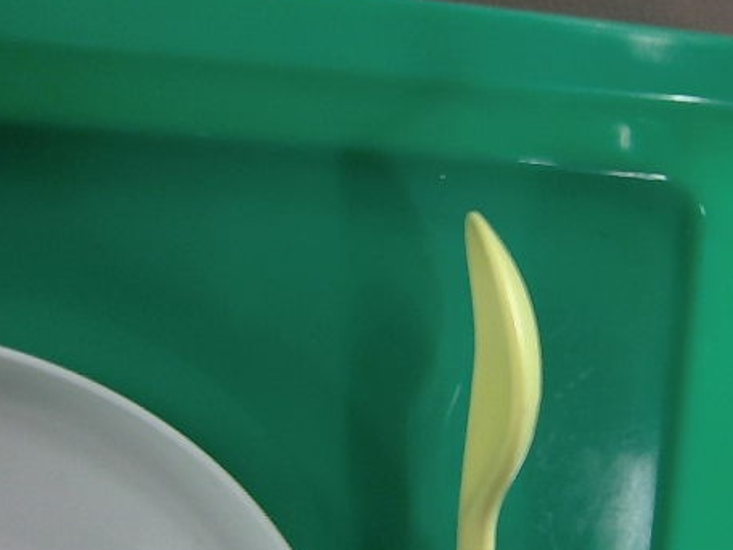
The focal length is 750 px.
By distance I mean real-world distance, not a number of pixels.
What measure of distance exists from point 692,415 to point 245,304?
0.108 meters

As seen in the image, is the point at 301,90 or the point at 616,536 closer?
the point at 301,90

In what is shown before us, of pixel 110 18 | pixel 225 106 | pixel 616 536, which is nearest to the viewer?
pixel 110 18

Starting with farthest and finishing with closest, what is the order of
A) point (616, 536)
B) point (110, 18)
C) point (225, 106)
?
1. point (616, 536)
2. point (225, 106)
3. point (110, 18)

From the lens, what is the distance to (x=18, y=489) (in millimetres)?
161

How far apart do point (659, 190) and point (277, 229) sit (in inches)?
3.46

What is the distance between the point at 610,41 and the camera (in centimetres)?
13.7

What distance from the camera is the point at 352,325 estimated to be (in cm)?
16.7

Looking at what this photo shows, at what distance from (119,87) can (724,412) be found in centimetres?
14.8

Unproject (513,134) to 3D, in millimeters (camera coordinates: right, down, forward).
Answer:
(31, -30, 159)

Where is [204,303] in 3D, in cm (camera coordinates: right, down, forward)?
(-3.5, 0.6, 16.4)

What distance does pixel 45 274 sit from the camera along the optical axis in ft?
0.530

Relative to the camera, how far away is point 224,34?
13.1 centimetres

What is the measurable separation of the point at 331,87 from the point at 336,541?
0.328ft

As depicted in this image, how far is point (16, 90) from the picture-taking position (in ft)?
0.501

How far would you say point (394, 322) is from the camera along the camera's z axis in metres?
0.168

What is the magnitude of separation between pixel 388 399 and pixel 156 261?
0.192ft

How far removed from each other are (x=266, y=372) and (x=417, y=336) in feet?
0.113

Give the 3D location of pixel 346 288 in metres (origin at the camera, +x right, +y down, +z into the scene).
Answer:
(-0.004, 0.003, 0.166)

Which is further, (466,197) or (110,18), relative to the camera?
(466,197)

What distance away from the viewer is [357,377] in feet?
0.551

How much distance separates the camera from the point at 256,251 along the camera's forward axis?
0.539 feet

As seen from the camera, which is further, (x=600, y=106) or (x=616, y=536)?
(x=616, y=536)
